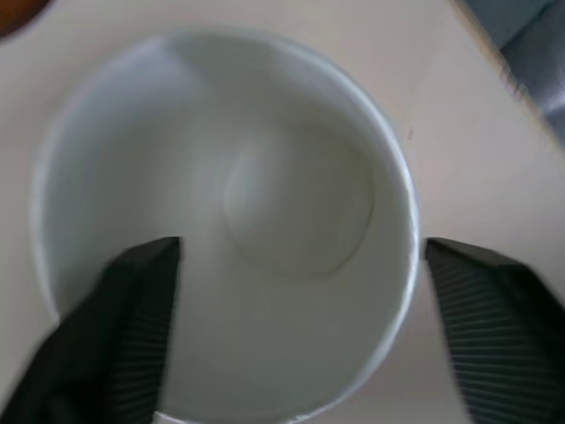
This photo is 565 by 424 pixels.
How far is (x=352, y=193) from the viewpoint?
155 mm

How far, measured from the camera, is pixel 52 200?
0.280ft

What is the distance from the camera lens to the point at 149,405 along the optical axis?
77 mm

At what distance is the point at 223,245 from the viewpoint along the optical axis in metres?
0.158

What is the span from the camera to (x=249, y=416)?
3.52 inches

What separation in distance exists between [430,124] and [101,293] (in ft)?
0.388

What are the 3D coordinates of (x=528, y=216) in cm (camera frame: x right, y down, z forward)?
(7.7, 0.1, 15.0)

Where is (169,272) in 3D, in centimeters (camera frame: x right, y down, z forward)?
(-2.3, 1.3, 9.4)

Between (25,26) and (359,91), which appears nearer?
(359,91)

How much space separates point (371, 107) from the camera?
80 mm

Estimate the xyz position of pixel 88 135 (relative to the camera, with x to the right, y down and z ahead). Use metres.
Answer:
(-0.039, -0.015, 0.091)

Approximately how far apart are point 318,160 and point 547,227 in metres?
0.075

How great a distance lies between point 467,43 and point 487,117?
0.025 metres

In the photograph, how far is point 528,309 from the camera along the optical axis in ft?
0.234

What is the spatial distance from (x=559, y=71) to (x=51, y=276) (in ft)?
1.164

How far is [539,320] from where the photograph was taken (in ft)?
0.228

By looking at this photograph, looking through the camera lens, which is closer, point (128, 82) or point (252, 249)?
point (128, 82)

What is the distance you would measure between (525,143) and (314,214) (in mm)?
69

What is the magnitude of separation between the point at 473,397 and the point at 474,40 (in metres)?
0.113

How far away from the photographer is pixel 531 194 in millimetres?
150
